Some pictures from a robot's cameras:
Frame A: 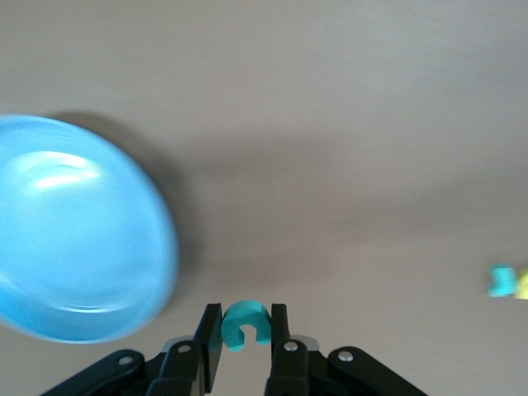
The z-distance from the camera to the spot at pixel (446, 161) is 23.8 cm.
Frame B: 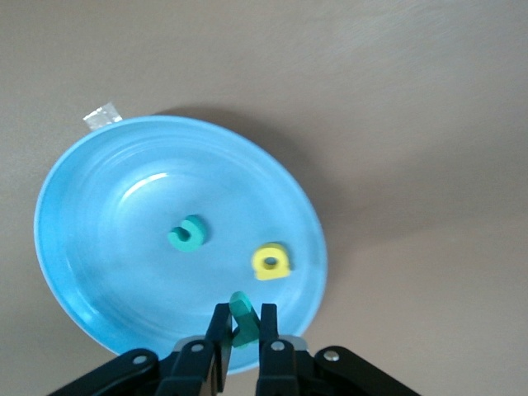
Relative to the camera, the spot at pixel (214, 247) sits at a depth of 23.1 cm.
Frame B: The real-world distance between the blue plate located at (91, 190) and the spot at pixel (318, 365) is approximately 18.6 cm.
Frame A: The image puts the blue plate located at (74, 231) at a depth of 27.5 cm.
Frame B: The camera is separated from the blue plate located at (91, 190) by 21.6 cm.
